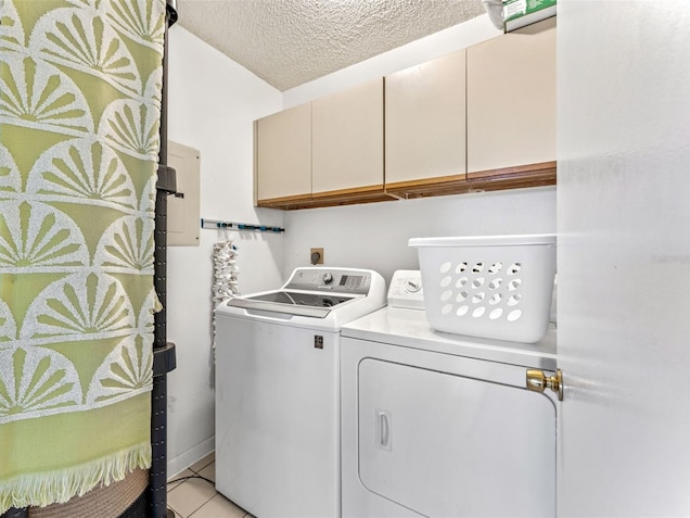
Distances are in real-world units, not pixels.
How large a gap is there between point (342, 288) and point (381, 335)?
2.14ft

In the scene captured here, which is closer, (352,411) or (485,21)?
(352,411)

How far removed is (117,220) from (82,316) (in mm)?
196

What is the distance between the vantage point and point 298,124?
2033 millimetres

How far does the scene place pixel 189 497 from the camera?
1.61 m

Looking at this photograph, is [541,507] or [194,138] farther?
[194,138]

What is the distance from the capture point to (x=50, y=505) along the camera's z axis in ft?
1.97

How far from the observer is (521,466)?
0.92 metres

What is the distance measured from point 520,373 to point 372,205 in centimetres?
143

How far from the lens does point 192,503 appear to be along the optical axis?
1572 mm

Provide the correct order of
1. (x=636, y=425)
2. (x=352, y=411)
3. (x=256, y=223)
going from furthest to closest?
(x=256, y=223) > (x=352, y=411) > (x=636, y=425)

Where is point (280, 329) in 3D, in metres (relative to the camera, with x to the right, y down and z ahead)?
(-0.28, 0.30, 1.35)

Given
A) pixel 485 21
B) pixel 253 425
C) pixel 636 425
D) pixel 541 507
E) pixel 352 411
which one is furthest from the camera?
pixel 485 21

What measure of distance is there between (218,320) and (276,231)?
3.32ft

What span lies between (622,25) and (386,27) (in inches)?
76.8

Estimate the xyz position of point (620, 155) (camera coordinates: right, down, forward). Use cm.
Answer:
(20, -7, 23)

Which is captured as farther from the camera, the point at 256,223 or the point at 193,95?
the point at 256,223

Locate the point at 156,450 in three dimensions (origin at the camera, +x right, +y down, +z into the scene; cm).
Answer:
(-46, 47, 77)

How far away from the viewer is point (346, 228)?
223cm

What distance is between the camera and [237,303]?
154cm

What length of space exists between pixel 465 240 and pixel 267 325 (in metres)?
0.90

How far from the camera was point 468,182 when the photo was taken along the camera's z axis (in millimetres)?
1560

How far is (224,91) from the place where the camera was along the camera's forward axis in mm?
2023
